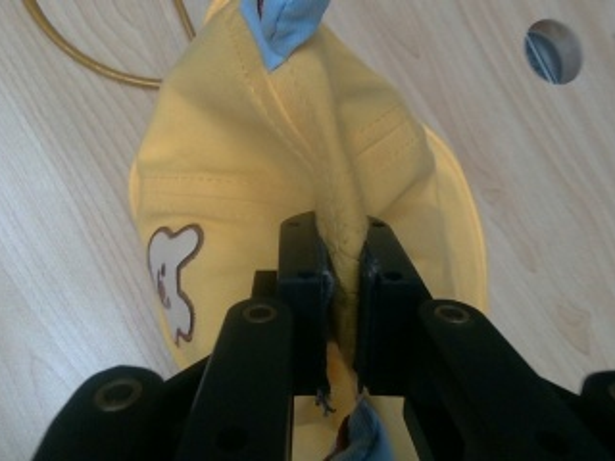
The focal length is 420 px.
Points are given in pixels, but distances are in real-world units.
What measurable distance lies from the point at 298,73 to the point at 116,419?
0.258 ft

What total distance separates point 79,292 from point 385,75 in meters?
0.23

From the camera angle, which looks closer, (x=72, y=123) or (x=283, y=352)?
(x=283, y=352)

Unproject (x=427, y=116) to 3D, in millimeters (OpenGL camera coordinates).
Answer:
(79, 76, -279)

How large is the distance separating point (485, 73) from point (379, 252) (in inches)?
10.18

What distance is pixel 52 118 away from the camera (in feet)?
0.72

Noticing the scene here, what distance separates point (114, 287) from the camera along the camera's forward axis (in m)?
0.22

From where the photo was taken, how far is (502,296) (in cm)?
27.9

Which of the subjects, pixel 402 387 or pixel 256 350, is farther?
pixel 402 387

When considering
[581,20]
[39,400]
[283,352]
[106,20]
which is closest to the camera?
[283,352]

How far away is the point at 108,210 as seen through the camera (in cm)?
22.2

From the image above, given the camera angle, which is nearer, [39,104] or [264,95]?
[264,95]

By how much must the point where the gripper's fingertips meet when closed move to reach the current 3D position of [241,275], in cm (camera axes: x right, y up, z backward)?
(-2.3, -0.7, -1.0)

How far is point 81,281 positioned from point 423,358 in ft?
0.66

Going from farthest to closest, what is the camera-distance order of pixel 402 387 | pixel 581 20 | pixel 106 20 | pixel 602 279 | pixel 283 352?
1. pixel 581 20
2. pixel 602 279
3. pixel 106 20
4. pixel 402 387
5. pixel 283 352

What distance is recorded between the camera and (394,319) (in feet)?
0.26

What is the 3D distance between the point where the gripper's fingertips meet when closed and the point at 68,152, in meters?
0.18

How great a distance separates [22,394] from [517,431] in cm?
23.5

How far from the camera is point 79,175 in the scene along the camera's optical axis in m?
0.22

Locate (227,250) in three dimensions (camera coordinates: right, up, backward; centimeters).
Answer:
(-2.4, -0.6, -12.5)

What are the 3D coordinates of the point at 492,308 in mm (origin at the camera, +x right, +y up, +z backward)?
(120, -51, -276)

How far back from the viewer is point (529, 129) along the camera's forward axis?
299 mm

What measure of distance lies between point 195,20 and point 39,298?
0.18m

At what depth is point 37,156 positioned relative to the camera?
0.708ft

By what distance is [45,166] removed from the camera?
0.710ft

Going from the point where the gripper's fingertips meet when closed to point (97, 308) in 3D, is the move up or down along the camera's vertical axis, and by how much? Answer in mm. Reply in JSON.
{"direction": "down", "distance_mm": 35}

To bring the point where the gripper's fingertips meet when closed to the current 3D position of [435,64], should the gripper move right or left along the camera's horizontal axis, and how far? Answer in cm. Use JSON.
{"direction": "right", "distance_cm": 8.2}
